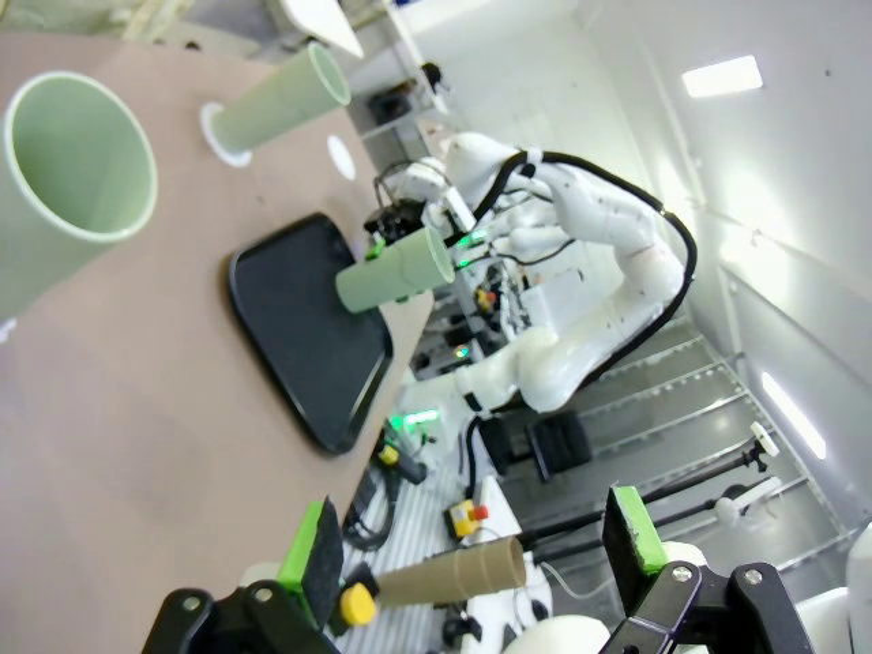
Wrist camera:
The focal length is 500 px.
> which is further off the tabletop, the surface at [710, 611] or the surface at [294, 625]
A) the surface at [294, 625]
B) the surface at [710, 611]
B)
